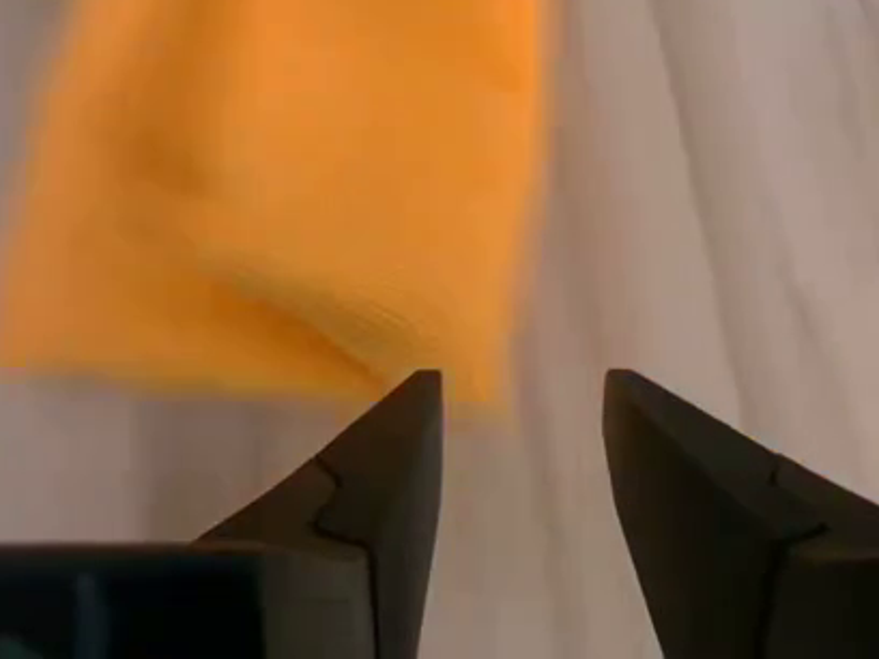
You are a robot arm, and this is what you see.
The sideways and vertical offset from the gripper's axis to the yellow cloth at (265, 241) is 60 mm left and 5 mm up.
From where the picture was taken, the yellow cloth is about 166 mm away.
